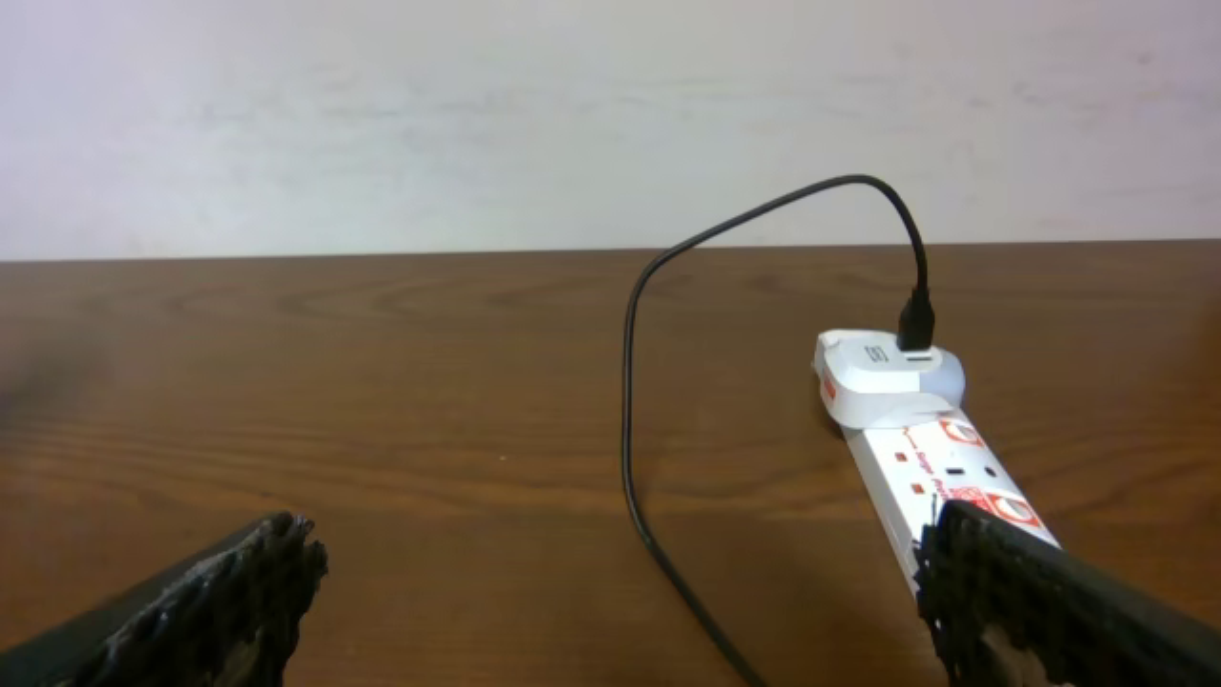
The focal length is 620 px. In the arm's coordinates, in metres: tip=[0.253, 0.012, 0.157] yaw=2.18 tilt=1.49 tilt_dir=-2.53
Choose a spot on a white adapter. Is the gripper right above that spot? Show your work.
White adapter: pixel (888, 363)
Spot straight below the gripper: below the picture
Offset right in the picture: about 0.141 m
Offset up in the picture: about 0.215 m
Picture right, in the arm's axes = (cos(yaw), sin(yaw)) = (cos(2.18), sin(2.18)) = (-0.572, 0.820)
Picture up, in the arm's axes = (-sin(yaw), cos(yaw)) = (-0.820, -0.572)
Move = offset right * picture right + offset up * picture up = 0.141 * (-0.572, 0.820) + 0.215 * (-0.820, -0.572) = (-0.257, -0.007) m
New position = tip + move = (0.253, 0.012) + (-0.257, -0.007) = (-0.004, 0.005) m
Length of the move = sqrt((-0.257)^2 + (-0.007)^2) = 0.257 m
Lined up (within 0.02 m)? 0.257 >= 0.02, so no
